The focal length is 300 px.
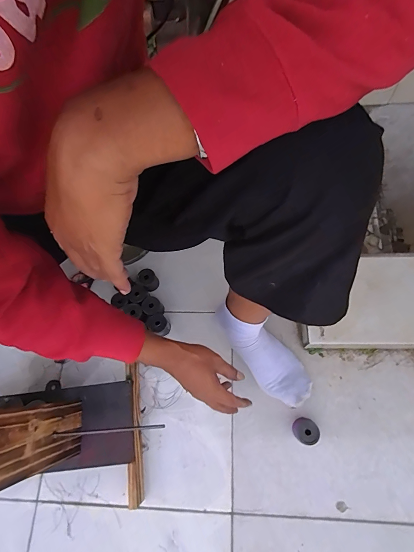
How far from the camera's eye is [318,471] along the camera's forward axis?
602 mm

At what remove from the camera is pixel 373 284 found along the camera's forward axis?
680 millimetres

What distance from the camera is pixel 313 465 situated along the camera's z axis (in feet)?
1.99

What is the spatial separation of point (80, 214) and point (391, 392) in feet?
2.30

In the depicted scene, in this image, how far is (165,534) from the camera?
1.928 ft

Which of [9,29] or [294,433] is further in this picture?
[294,433]

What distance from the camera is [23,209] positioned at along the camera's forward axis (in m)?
0.40

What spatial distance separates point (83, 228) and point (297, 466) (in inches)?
24.67

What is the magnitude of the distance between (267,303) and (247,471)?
41.2cm

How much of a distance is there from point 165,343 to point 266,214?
252mm

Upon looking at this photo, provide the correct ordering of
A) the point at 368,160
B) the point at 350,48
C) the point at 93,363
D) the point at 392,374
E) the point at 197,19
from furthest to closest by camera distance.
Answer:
the point at 197,19 → the point at 93,363 → the point at 392,374 → the point at 368,160 → the point at 350,48

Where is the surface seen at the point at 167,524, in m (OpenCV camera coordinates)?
(-0.077, 0.485, 0.592)

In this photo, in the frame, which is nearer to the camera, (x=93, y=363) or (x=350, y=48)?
(x=350, y=48)

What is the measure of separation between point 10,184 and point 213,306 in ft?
1.59

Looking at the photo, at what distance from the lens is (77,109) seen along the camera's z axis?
0.645 ft

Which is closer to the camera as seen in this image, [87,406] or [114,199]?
[114,199]

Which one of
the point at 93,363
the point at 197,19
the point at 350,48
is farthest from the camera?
the point at 197,19

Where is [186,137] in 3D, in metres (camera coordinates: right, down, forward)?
(-0.014, -0.095, 0.207)

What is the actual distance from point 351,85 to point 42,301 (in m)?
0.38

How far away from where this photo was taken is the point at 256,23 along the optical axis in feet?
0.60

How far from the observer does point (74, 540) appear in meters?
0.60

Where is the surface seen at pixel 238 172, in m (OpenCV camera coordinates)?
(0.033, -0.107, 0.314)

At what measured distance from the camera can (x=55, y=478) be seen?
629mm
